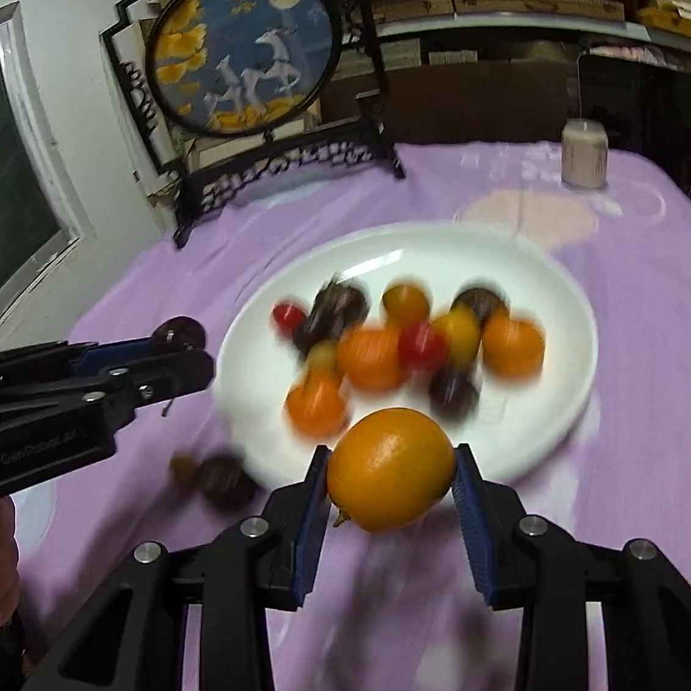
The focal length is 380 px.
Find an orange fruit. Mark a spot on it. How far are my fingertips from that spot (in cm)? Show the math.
Where the fingertips would meet: at (399, 464), depth: about 12.9 cm
Orange fruit: at (391, 468), depth: about 10.0 cm
Forward = object depth - fingertip depth = 10.0 - 12.9 = -2.9 cm
Right of the fingertips: about -0.2 cm
Down from the fingertips: about -0.7 cm
Straight-line distance = sqrt(forward^2 + right^2 + down^2) = sqrt((-2.9)^2 + (-0.2)^2 + (-0.7)^2) = 3.0 cm
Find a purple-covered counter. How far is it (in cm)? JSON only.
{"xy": [674, 358], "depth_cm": 21.3}
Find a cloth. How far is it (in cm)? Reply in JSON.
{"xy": [141, 517], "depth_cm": 19.9}
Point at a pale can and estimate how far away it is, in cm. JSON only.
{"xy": [583, 154], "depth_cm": 38.5}
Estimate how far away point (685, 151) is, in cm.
158.1
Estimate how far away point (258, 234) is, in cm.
47.2
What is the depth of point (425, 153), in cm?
59.0
